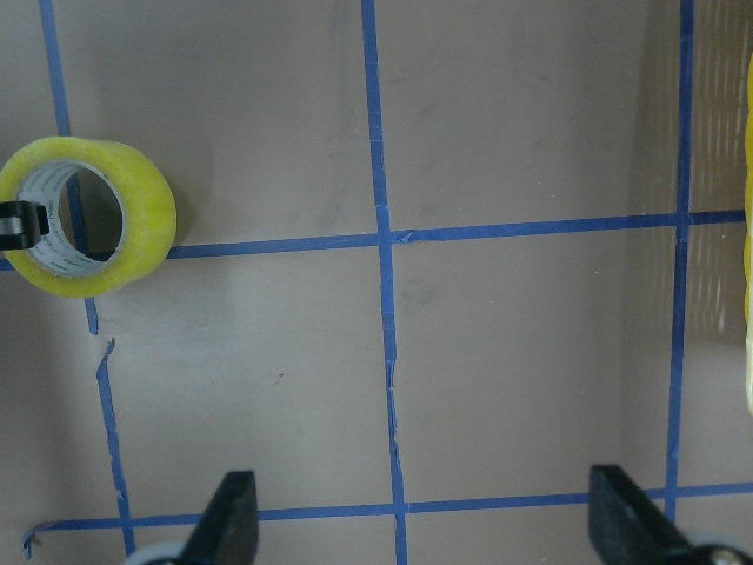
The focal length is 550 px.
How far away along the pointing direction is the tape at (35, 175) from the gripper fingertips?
22.5 centimetres
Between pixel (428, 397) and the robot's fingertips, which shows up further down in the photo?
The robot's fingertips
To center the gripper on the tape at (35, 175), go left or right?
Left
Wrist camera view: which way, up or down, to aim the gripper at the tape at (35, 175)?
Up
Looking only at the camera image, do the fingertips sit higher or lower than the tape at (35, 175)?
Lower
